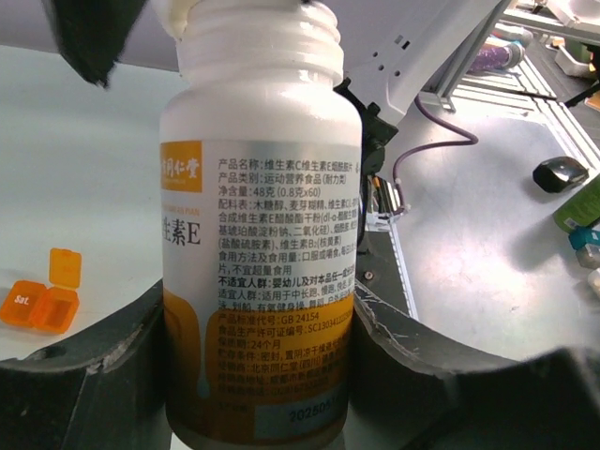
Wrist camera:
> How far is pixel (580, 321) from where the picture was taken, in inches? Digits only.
20.6
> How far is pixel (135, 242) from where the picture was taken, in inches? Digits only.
17.1
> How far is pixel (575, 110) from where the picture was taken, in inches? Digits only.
104.3
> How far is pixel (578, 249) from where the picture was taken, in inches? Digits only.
23.5
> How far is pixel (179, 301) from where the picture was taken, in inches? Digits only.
3.5
